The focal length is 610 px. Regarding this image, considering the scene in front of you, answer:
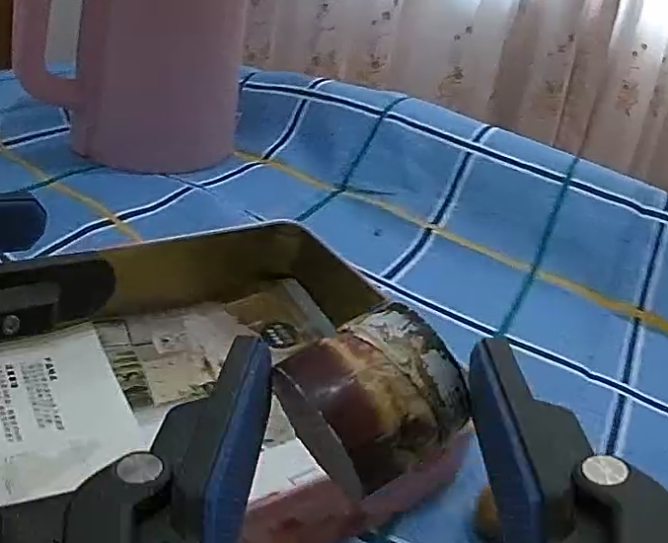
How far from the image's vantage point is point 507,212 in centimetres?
41.6

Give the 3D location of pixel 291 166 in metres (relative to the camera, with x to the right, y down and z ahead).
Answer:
(-0.034, -0.083, 0.476)

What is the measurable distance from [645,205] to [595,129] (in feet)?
4.30

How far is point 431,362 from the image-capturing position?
11.6 centimetres

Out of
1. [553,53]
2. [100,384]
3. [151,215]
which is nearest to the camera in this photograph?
[100,384]

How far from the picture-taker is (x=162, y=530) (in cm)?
7.4

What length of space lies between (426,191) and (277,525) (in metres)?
0.31

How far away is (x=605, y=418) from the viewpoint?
0.926ft

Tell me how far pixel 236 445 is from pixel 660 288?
1.174 ft

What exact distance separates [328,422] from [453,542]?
5.48 inches

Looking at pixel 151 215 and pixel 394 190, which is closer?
pixel 151 215

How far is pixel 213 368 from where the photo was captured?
275 mm

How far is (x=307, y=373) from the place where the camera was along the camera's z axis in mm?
115

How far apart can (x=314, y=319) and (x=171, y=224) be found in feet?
0.41

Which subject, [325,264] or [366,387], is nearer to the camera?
[366,387]

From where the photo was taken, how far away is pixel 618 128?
5.190 ft

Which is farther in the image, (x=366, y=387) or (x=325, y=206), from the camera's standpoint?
(x=325, y=206)

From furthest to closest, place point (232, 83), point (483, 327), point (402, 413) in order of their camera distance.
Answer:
point (232, 83)
point (483, 327)
point (402, 413)

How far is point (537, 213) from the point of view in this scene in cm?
40.9

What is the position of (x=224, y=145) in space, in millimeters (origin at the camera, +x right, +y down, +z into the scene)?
(-88, -99, 473)

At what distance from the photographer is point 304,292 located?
1.064ft

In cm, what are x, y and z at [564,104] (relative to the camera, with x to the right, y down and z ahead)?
(58.1, -41.2, 140.1)

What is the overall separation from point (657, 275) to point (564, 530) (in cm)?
35.2
